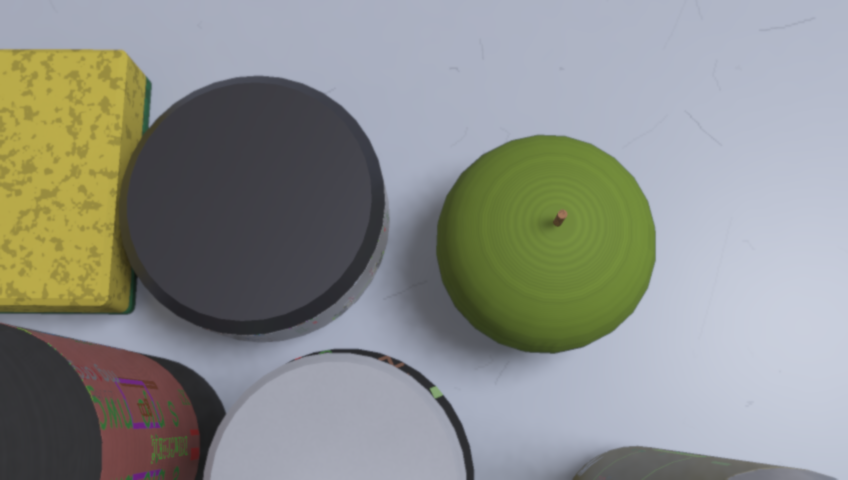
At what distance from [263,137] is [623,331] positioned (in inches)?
5.39

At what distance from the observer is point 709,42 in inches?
12.61

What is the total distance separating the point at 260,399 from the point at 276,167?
0.107 m

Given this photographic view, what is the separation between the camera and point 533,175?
0.249 m

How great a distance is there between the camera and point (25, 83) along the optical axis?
0.291 meters

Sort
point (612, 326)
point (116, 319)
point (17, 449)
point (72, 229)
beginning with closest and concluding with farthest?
point (17, 449)
point (612, 326)
point (72, 229)
point (116, 319)

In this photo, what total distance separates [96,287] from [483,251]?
124mm

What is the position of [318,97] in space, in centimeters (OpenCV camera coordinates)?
(-3.4, -4.6, 28.3)

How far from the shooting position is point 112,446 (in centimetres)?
18.8

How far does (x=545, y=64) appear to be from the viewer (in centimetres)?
32.0

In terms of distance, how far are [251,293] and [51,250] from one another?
0.222 ft

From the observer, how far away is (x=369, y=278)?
0.292m

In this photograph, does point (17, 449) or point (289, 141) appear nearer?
point (17, 449)

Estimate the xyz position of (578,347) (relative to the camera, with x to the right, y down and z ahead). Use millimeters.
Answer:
(46, 32, 264)

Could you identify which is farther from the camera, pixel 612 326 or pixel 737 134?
pixel 737 134

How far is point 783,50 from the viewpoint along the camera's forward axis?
319 millimetres

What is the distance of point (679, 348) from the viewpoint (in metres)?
0.299
